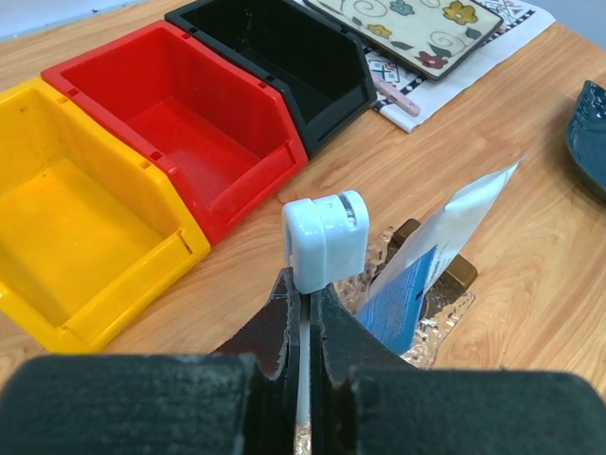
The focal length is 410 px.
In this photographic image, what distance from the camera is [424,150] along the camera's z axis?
1.445ft

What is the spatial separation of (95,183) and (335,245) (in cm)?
31.3

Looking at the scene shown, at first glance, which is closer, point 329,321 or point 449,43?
point 329,321

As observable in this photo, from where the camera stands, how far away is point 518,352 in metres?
0.327

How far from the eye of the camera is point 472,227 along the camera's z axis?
0.643 ft

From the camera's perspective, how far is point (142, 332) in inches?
11.64

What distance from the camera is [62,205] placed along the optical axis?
339 millimetres

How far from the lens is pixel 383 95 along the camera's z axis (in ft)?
1.553

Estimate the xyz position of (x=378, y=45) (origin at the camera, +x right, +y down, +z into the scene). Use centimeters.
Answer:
(9.3, -22.4, 50.5)

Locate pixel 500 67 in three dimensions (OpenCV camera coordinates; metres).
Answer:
(0.267, -0.216, 0.547)

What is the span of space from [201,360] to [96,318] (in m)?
0.258

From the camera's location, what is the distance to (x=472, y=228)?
198mm

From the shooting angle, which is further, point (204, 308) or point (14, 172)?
point (14, 172)

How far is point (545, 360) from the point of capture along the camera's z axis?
1.071 feet

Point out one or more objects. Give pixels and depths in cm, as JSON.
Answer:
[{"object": "blue tube", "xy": [398, 303], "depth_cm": 16.9}, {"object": "pale blue toothbrush", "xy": [325, 238], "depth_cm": 10.5}]

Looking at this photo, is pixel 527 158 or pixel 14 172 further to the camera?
pixel 527 158

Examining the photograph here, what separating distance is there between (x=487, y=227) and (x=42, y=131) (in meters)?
0.401

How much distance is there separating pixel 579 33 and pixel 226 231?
2.352ft
